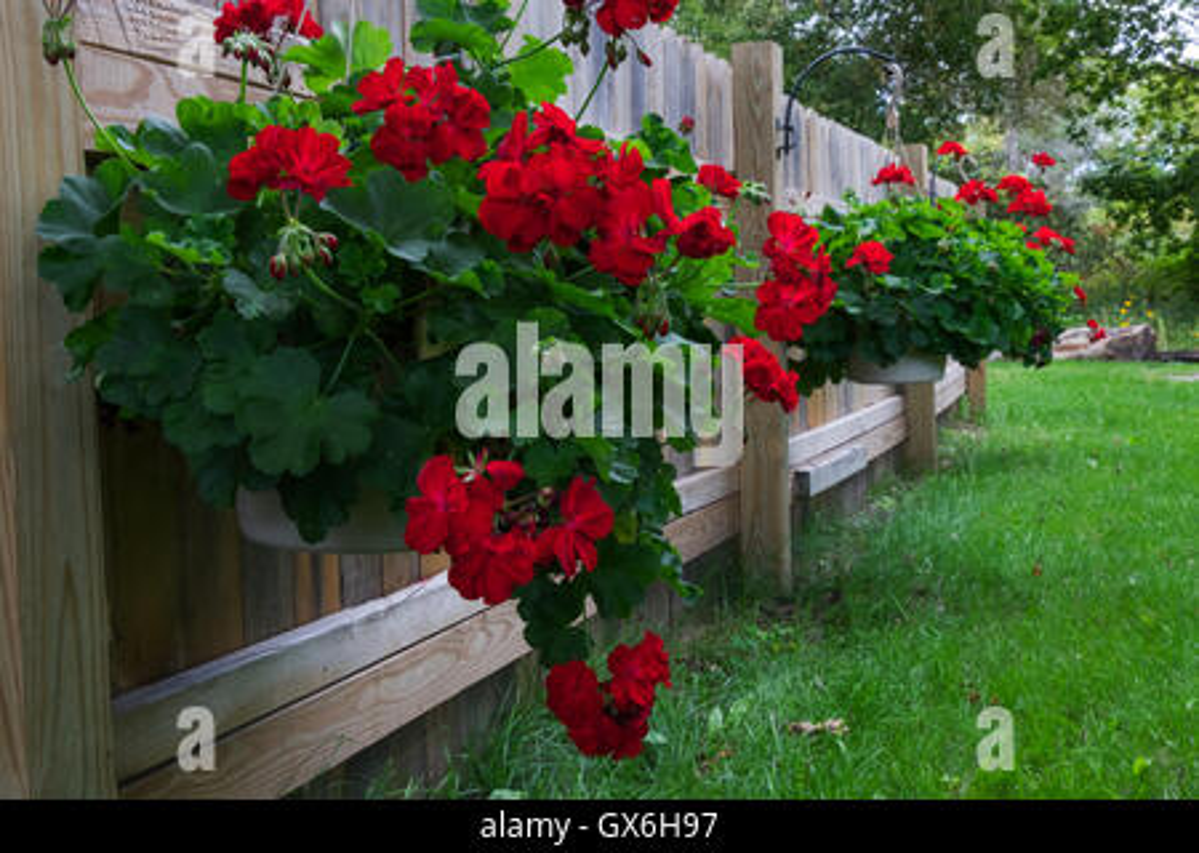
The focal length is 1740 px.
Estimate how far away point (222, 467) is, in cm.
160.4
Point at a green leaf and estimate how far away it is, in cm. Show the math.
Location: (299, 417)
Opposite edges: (243, 385), (366, 449)
Apparent span = √((366 - 243)² + (449 - 385)²) = 139 px
Actual span ≈ 12.4 cm
Distance from the camera = focal length × actual span / apparent span = 1740 × 12.4 / 139 = 155.2 cm
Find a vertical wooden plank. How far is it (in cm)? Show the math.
Location: (755, 230)
Opposite edges: (755, 43), (771, 582)
Apparent span = √((771 - 755)² + (582 - 43)²) = 539 px
Actual span ≈ 112.3 cm
Distance from the camera = focal length × actual span / apparent span = 1740 × 112.3 / 539 = 362.5 cm
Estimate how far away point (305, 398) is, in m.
1.566
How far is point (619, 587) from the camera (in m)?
1.731
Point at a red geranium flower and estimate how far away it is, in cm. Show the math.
Location: (611, 699)
Opposite edges: (568, 734), (664, 654)
Apparent span = √((664 - 568)² + (734 - 654)²) = 125 px
Actual span ≈ 12.3 cm
Distance from the camera = focal length × actual span / apparent span = 1740 × 12.3 / 125 = 171.2 cm
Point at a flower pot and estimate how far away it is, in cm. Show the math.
Location: (342, 539)
Opposite edges: (238, 518), (403, 534)
Apparent span = √((403 - 238)² + (534 - 518)²) = 166 px
Actual span ≈ 16.4 cm
Distance from the camera = focal length × actual span / apparent span = 1740 × 16.4 / 166 = 171.9 cm
